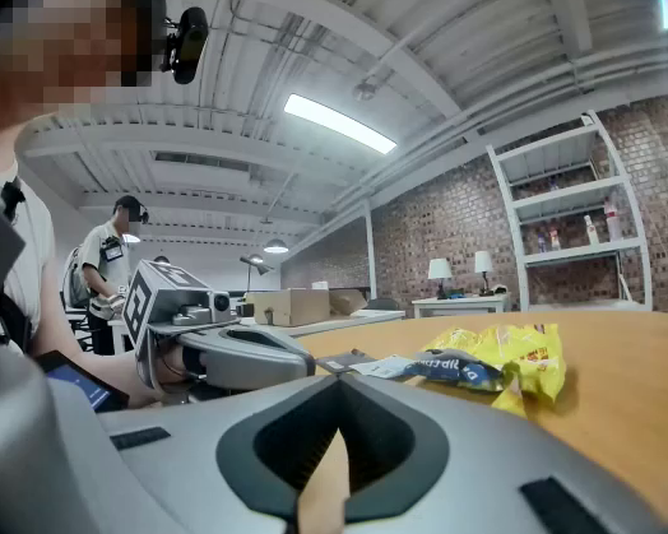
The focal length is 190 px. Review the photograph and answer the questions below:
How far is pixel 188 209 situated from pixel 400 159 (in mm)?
3919

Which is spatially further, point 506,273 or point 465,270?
point 465,270

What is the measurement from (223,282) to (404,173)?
5.200 meters

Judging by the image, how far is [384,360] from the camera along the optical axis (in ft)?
0.985

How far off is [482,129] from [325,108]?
1.921 metres

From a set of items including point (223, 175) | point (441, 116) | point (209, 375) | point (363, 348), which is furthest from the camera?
point (223, 175)

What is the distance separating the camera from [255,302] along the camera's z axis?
774 millimetres

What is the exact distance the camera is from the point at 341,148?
8.450ft

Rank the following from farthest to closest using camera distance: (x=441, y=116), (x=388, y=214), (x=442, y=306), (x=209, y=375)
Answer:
(x=388, y=214) > (x=441, y=116) > (x=442, y=306) > (x=209, y=375)

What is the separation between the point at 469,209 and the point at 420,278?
1.086 meters

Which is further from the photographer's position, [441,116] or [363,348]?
[441,116]

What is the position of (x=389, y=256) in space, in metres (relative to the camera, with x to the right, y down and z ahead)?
(0.877, -0.166, 2.970)

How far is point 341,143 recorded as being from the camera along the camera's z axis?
246.8 cm

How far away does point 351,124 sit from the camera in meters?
1.529

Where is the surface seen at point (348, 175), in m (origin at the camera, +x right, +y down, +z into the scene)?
(0.235, -1.527, 3.033)

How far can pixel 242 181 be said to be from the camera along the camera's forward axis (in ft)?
8.702

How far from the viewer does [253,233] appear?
556.8 centimetres

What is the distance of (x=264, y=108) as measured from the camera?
1.785 m

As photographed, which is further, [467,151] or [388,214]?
[388,214]

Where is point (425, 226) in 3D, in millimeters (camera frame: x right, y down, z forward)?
(1235, -565, 2440)

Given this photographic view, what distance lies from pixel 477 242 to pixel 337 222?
292.4 cm

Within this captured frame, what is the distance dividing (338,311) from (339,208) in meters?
3.243

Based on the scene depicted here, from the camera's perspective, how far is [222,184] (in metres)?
2.591
